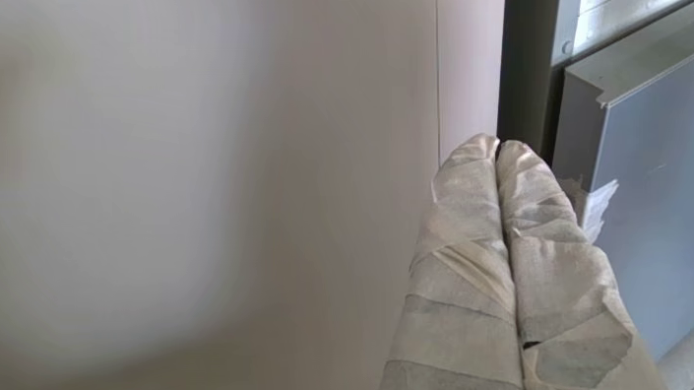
(1) camera distance: the spot at pixel (121, 85) less than the spot at pixel (339, 386)?
A: No
B: Yes
Solution: B
(2) Which is nearest the camera out of the spot at pixel (471, 107) and the spot at pixel (63, 288)?
A: the spot at pixel (63, 288)
B: the spot at pixel (471, 107)
Solution: A
(3) Checking: how far is the spot at pixel (419, 101) from my camera right now?
A: 84.6 centimeters
B: 48.9 centimeters
C: 146.3 centimeters
Solution: B
(4) How far back from the spot at pixel (109, 386) is the spot at pixel (529, 98) along the optical axis?
A: 29.4 centimeters
B: 7.4 centimeters
C: 3.7 centimeters
D: 14.7 centimeters
Solution: B
(5) How far from the spot at pixel (109, 386) is the spot at pixel (529, 98)?
A: 81.6 centimeters
B: 40.4 centimeters
C: 9.9 centimeters
D: 20.0 centimeters
Solution: B
